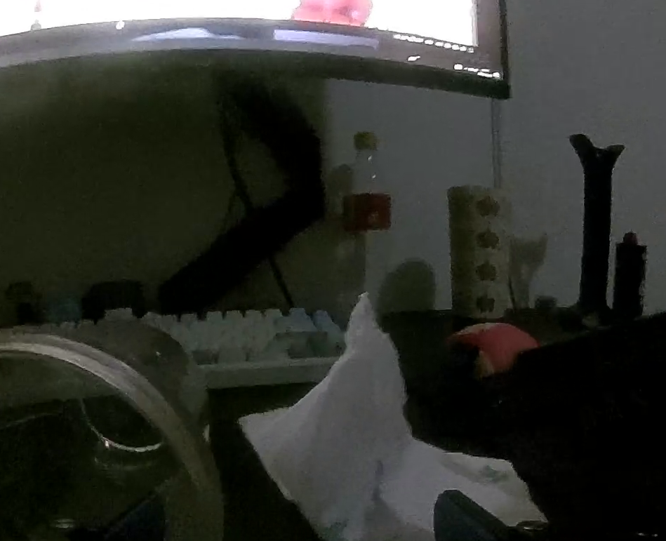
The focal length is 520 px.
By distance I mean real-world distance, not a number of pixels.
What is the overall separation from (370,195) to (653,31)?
2.595 feet

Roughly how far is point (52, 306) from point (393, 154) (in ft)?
1.574

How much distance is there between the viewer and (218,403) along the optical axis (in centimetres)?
34.0

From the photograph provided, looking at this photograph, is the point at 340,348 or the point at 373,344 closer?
the point at 373,344

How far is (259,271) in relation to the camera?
659mm

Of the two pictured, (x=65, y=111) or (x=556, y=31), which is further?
(x=556, y=31)

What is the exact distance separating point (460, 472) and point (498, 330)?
0.597 feet

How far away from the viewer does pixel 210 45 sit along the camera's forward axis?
0.389 m

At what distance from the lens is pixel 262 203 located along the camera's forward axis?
659 millimetres

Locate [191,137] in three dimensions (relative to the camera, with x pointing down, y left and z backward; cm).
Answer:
(-17.2, 17.3, -62.6)

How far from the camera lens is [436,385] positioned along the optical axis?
1.236 feet

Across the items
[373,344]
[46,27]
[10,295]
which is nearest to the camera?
[373,344]

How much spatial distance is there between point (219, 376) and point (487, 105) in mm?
606

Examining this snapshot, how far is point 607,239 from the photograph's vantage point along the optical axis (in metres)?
0.658

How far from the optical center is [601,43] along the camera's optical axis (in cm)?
82.0

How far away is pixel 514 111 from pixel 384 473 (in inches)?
27.96

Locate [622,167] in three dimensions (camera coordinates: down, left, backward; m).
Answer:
(-0.212, -0.531, -0.852)

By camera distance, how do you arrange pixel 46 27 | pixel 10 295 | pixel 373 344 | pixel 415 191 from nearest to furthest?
1. pixel 373 344
2. pixel 46 27
3. pixel 10 295
4. pixel 415 191

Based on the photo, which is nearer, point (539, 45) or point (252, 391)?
point (252, 391)

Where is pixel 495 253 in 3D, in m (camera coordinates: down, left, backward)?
(-0.024, -0.191, -0.598)

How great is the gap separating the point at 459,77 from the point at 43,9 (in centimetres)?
36.4

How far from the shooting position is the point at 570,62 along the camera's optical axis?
2.622 ft

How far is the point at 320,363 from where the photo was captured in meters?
0.389
